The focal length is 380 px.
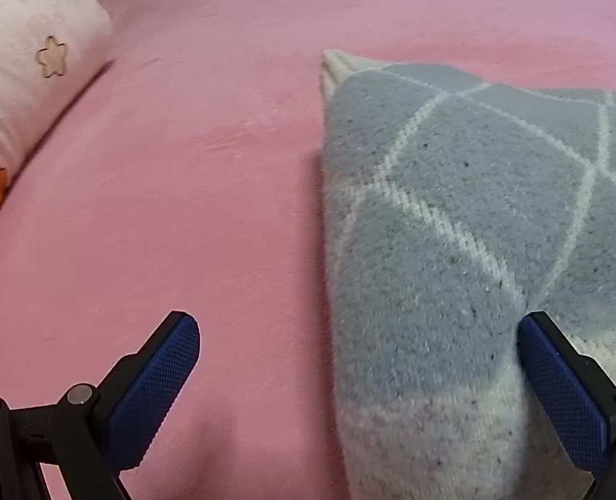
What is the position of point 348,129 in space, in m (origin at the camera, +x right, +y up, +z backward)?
(0.017, 0.051, -0.153)

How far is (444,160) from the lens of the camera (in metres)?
0.125

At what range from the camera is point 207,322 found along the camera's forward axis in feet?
0.767

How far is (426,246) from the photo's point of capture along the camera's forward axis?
0.110 m

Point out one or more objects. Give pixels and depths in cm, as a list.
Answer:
- pink bed cover (208,162): 32.3 cm
- folded grey knit sweater (508,235): 10.8 cm

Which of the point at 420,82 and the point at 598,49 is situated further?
the point at 598,49

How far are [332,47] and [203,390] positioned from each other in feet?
1.330

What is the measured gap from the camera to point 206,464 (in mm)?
182

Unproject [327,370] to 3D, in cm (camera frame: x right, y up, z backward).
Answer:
(1.0, -6.8, -20.3)

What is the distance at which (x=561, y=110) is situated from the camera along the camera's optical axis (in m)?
0.133

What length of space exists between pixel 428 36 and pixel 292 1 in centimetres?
29.3

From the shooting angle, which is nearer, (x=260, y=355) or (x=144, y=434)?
(x=144, y=434)

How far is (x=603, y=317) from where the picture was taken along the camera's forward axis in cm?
9.0

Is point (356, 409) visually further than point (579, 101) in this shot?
No

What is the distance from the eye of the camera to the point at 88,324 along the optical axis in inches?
9.69

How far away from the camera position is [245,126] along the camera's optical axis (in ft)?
1.129

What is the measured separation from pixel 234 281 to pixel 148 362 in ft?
0.526

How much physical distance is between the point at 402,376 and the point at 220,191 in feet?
0.781
